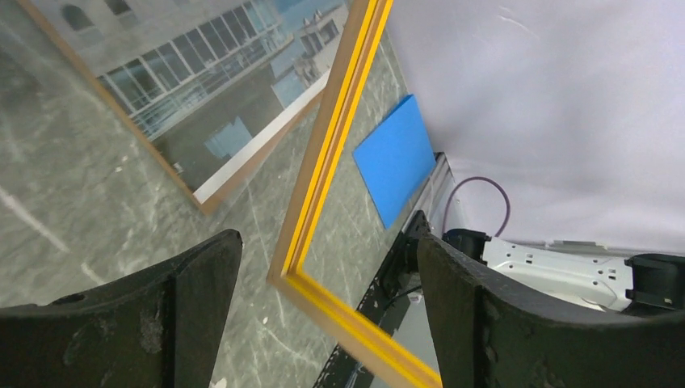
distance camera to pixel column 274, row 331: 42 centimeters
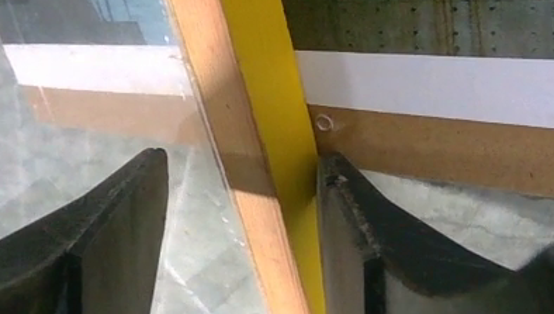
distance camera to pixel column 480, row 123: 13 centimeters
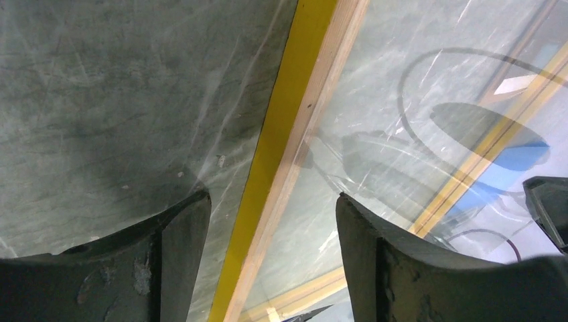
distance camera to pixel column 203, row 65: 11 centimeters
